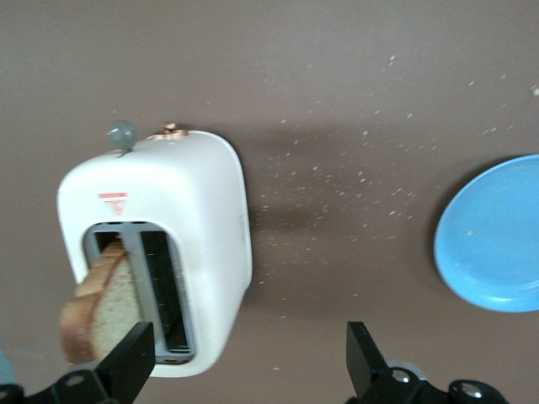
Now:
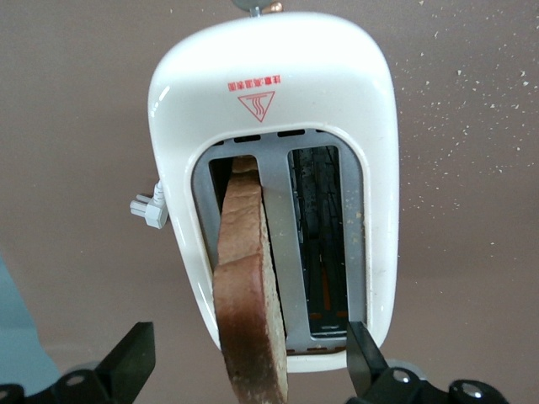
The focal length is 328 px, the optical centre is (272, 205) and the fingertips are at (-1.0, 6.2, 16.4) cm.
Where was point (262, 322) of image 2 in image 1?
[87, 331]
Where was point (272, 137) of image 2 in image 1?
[128, 223]
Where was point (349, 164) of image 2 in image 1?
[172, 243]
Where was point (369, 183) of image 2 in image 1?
[184, 255]
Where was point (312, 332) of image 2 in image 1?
[169, 348]
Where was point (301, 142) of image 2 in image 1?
[145, 228]
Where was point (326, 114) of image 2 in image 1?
[154, 215]
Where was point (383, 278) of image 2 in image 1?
[202, 314]
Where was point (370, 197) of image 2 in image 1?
[186, 263]
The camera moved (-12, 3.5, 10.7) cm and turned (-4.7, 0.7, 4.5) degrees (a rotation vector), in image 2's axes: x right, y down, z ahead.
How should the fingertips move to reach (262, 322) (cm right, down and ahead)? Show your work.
Match in image 1: (87, 331)
Lens distortion: small
Without the rotation = (87, 331) rotated by (4.7, -0.7, -4.5) degrees = (96, 316)
Parallax in x = 96 - 262 = -166 px
Pixels from centre = 96 - 272 = -176 px
Depth = (focal length * move right - pixels from centre * move ahead) / parallax = (328 * (-12) - (-176) * 10.7) / (-166) = (-3936 - (-1883.2)) / (-166) = -2052.8 / (-166) = 12.4 cm
Right of the camera = (x - centre x) * depth / focal length = (262 - 272) * 12.4 / 328 = -0.4 cm
Down from the camera = (y - centre y) * depth / focal length = (322 - 205) * 12.4 / 328 = 4.4 cm
Offset = (right, down, depth) - fingertips = (-0.4, 4.4, 12.4) - (-1.0, 6.2, 16.4) = (0.6, -1.8, -4.0) cm
Between the fingers? no
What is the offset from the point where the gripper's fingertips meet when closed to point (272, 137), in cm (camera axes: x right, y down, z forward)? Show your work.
Match in image 1: (128, 223)
Lens distortion: small
Without the rotation = (128, 223) rotated by (4.7, -0.7, -4.5) degrees = (124, 208)
Parallax in x = 124 - 272 = -148 px
Pixels from centre = 124 - 272 = -148 px
Depth = (focal length * move right - pixels from centre * move ahead) / parallax = (328 * (-12) - (-148) * 10.7) / (-148) = (-3936 - (-1583.6)) / (-148) = -2352.4 / (-148) = 15.9 cm
Right of the camera = (x - centre x) * depth / focal length = (272 - 272) * 15.9 / 328 = 0.0 cm
Down from the camera = (y - centre y) * depth / focal length = (137 - 205) * 15.9 / 328 = -3.3 cm
Offset = (right, down, depth) - fingertips = (0.0, -3.3, 15.9) - (-1.0, 6.2, 16.4) = (1.0, -9.5, -0.5) cm
Between the fingers? no
